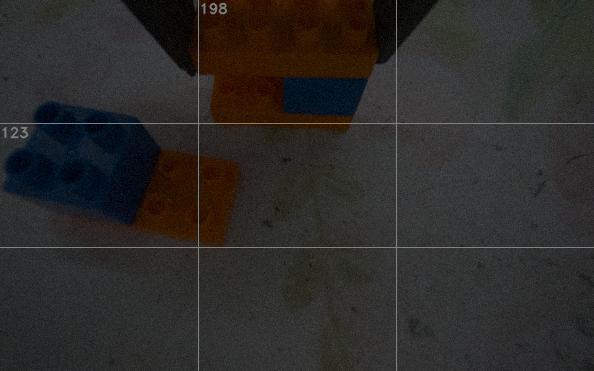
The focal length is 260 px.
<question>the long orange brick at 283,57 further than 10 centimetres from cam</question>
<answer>no</answer>
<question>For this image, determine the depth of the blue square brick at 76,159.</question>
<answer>The blue square brick at 76,159 lies at roughly 7.3 centimetres from the camera.</answer>
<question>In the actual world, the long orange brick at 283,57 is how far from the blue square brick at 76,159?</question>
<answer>Measured in 3D, the distance from the long orange brick at 283,57 to the blue square brick at 76,159 is 7.0 centimetres.</answer>
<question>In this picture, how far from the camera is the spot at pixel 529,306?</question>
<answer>In camera coordinates, the spot at pixel 529,306 has a depth of 10.0 centimetres.</answer>
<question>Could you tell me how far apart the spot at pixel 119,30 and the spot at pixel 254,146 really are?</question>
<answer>The spot at pixel 119,30 and the spot at pixel 254,146 sit about 10.1 centimetres from each other.</answer>
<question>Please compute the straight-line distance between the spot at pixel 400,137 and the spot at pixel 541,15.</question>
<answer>As the crow flies, the spot at pixel 400,137 to the spot at pixel 541,15 is 12.5 centimetres.</answer>
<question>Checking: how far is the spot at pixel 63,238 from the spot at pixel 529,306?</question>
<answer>Measured in 3D, the distance from the spot at pixel 63,238 to the spot at pixel 529,306 is 18.3 centimetres.</answer>
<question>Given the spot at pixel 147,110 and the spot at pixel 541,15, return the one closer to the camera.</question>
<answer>Checking the spot at pixel 147,110 against the spot at pixel 541,15, the one with less depth is the spot at pixel 147,110.</answer>
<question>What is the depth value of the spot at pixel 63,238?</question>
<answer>The spot at pixel 63,238 has a depth from the camera of 9.7 centimetres.</answer>
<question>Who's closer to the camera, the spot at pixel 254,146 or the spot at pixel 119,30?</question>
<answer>Measured from the camera, the closer of the spot at pixel 254,146 and the spot at pixel 119,30 is the spot at pixel 254,146.</answer>
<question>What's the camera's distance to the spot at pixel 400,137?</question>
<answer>Measured from the camera, the spot at pixel 400,137 is 12.4 centimetres away.</answer>
